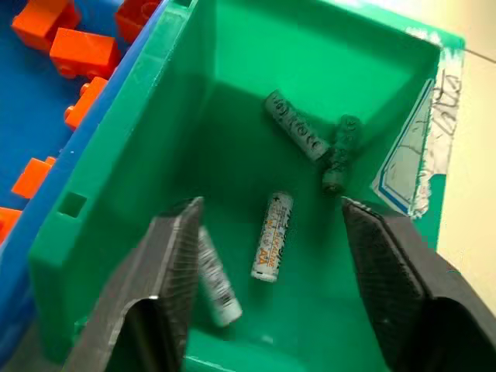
Input: Compared to 3 centimetres, is the silver battery at [293, 123] wider?
(A) No (B) Yes
Output: A
Input: how long is the silver battery at [293, 123] actually, not in the image
(A) 5.0 centimetres (B) 10.0 centimetres
Output: A
